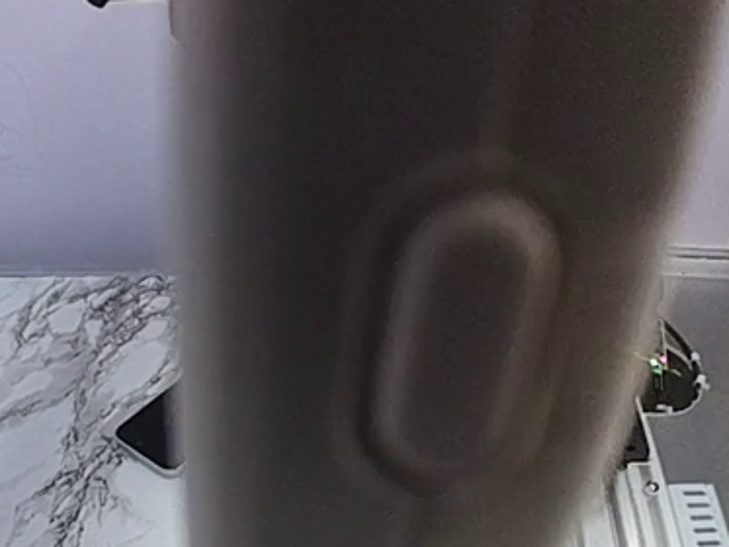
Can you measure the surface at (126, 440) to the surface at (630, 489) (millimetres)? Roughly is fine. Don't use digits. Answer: Three hundred seventy-five millimetres.
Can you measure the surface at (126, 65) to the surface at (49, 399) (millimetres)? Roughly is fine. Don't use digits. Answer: Three hundred forty-nine millimetres.
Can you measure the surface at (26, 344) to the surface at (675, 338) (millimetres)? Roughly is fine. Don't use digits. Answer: Six hundred fifteen millimetres.
